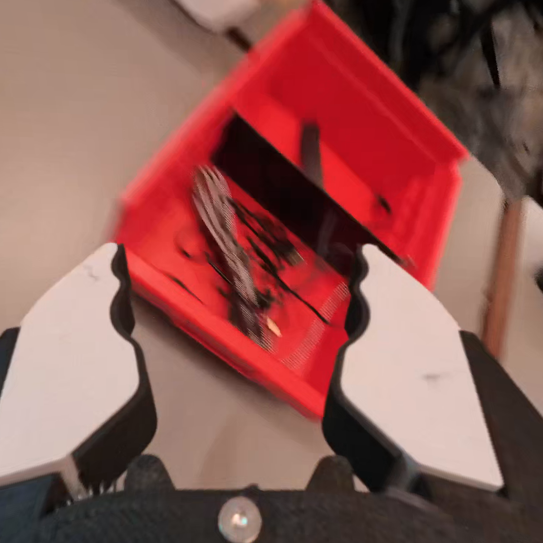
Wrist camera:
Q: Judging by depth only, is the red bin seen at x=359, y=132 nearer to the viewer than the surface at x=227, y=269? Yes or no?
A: no
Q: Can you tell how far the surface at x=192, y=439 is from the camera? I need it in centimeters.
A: 27.8
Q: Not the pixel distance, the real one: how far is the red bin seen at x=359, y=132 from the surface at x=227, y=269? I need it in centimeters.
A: 22.1
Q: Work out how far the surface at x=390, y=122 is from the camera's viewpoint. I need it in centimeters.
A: 38.7
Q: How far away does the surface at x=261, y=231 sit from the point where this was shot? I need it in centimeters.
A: 35.4
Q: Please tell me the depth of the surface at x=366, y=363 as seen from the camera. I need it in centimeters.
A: 8.1
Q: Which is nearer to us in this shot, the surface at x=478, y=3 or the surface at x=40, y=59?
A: surface at x=40, y=59
